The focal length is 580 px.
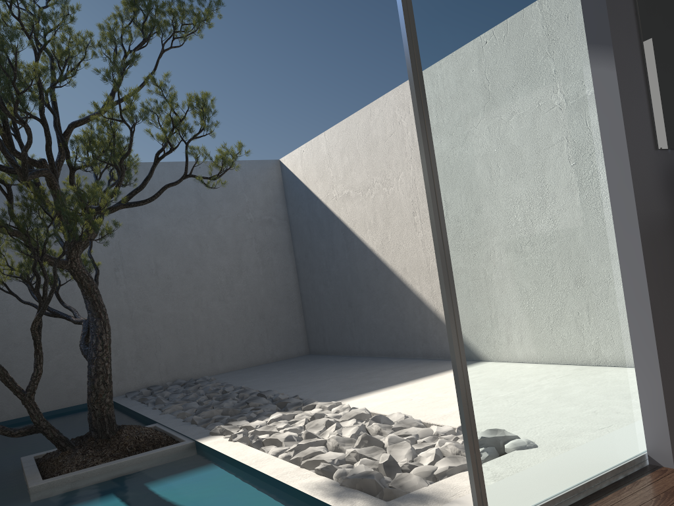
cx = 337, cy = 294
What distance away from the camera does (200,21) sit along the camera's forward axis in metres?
3.67

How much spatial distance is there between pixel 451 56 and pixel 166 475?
2.70 metres

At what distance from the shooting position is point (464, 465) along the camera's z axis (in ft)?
8.39

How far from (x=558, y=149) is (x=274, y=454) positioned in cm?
217

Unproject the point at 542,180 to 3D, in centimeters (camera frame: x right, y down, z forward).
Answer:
(74, -41, 209)

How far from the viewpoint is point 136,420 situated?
530 centimetres

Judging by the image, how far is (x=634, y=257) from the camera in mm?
2213

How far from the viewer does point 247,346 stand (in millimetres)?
7707

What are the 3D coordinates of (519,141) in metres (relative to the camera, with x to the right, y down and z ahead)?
(0.64, -0.54, 2.05)

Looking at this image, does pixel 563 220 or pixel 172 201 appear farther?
pixel 172 201

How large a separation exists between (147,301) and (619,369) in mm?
5909

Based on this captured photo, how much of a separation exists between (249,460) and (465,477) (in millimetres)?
1287

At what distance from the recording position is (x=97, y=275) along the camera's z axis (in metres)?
4.27

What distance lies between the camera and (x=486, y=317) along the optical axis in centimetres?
191

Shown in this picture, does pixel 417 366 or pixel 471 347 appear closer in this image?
pixel 471 347

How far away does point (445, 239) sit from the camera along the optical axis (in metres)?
1.82

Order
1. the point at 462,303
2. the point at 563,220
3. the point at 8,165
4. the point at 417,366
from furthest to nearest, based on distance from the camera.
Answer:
1. the point at 417,366
2. the point at 8,165
3. the point at 563,220
4. the point at 462,303

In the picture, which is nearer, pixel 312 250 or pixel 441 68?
pixel 441 68

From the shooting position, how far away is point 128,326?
6.95 meters

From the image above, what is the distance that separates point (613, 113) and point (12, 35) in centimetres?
260

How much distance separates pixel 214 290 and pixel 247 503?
5070mm

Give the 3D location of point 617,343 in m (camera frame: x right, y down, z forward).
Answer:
(1.09, 0.19, 2.26)

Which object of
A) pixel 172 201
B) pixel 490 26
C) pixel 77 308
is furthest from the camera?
pixel 172 201
